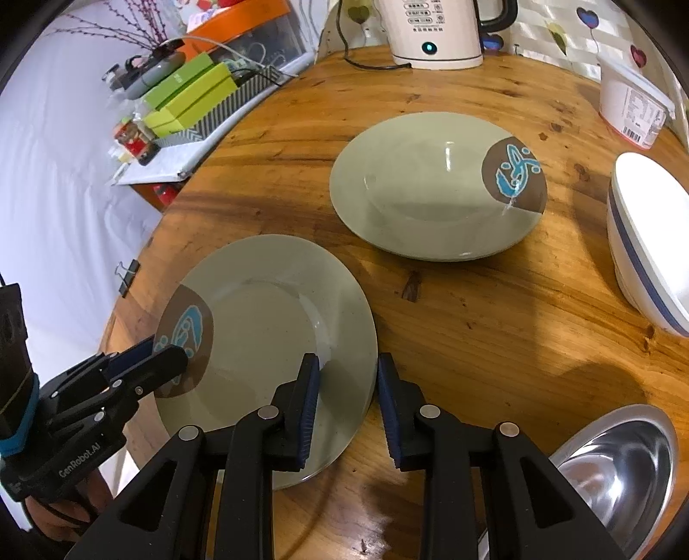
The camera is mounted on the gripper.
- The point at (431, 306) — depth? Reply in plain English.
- About 13.8 cm from the camera.
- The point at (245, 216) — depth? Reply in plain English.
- Maybe 21.9 cm.
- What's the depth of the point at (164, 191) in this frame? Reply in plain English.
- I'd estimate 77.0 cm.
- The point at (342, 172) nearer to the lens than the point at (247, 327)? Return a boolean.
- False
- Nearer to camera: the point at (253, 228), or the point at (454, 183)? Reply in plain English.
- The point at (454, 183) is nearer the lens.
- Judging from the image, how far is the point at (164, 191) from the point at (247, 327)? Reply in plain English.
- Straight line: 95.8 cm.
